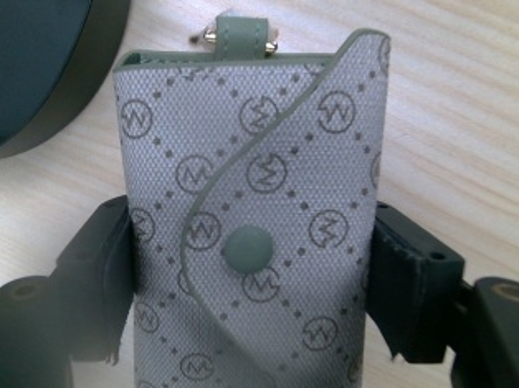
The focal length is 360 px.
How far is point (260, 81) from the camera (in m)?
0.07
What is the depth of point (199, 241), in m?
0.08
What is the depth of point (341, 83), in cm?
7.0
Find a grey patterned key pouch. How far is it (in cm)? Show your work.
Position in the image: (252, 127)
Endpoints: (129, 206), (374, 206)
Size in pixels = 374 - 129 = 245 px
Physical size ≈ 5.4 cm
Depth = focal length × physical size / size in pixels = 360 × 5.4 / 245 = 7.9 cm
